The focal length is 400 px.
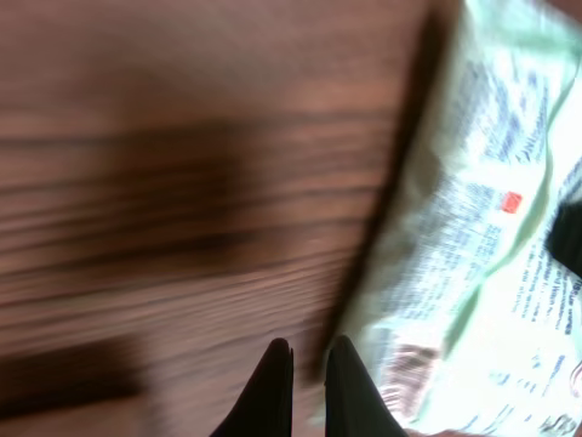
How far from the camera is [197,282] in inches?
4.43

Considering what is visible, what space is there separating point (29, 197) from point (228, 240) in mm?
50

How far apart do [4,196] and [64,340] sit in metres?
0.041

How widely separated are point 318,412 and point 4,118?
12.4 centimetres

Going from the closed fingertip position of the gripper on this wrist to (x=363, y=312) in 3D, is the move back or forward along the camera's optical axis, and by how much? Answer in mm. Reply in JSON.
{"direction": "forward", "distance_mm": 21}

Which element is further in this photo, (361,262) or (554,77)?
(361,262)

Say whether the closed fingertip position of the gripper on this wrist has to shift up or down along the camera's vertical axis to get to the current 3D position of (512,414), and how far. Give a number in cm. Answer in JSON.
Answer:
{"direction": "down", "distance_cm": 2.9}

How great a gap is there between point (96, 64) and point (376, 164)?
77 millimetres

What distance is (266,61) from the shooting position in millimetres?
102

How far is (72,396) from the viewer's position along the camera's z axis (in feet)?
0.369

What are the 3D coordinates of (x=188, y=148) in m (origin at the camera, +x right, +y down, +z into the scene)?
(-0.027, -0.018, 0.103)

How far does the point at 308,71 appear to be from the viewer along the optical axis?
4.13 inches

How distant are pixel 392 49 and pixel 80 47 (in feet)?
0.259

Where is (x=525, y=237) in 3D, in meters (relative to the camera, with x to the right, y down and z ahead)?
(0.065, 0.005, 0.105)

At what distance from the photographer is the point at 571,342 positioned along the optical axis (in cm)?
11.7

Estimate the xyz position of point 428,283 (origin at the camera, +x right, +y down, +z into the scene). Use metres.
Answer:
(0.038, 0.018, 0.106)

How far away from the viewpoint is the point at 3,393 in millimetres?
108

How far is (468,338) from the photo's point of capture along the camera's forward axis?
11.2cm

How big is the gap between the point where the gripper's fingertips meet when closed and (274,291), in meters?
0.027

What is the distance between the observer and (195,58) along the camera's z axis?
0.098 m

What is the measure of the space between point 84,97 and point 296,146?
0.175 ft

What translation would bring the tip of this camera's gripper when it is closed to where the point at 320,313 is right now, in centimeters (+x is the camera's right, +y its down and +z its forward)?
(0.7, -0.4, 2.9)

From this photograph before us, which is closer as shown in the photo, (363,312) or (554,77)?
(554,77)

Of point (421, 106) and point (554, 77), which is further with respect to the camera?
point (421, 106)

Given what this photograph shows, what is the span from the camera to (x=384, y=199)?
0.120 metres
